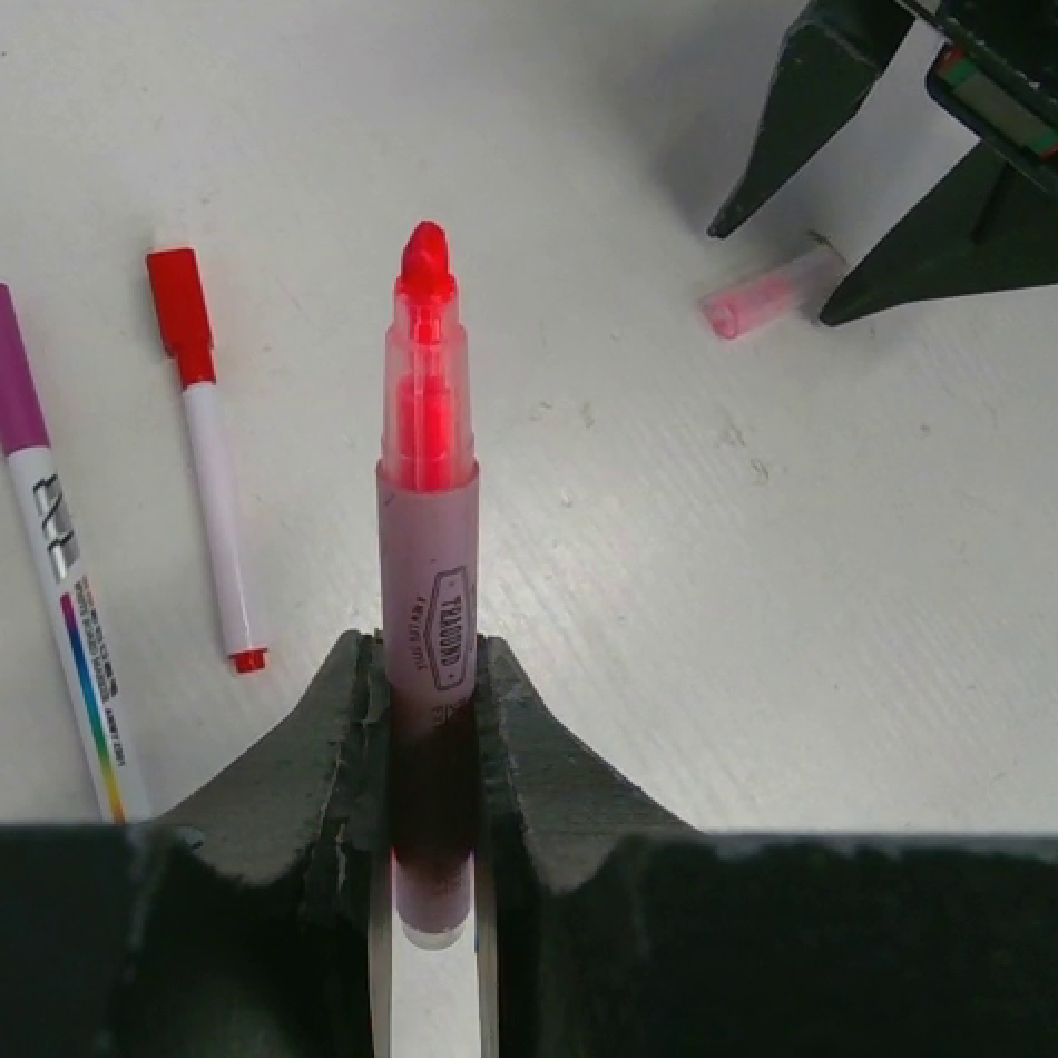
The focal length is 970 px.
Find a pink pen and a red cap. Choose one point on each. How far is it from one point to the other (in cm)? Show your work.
Pink pen: pixel (426, 468), depth ≈ 9.9 cm
Red cap: pixel (170, 266), depth ≈ 23.6 cm
Offset across the image ≈ 8.8 cm
Depth offset = 23.6 − 9.9 = 13.7 cm
Straight-line distance = √(offset across the image² + depth offset²) = √(8.8² + 13.7²) = 16.3 cm
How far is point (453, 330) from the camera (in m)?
0.093
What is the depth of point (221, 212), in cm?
25.2
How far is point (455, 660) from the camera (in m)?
0.112
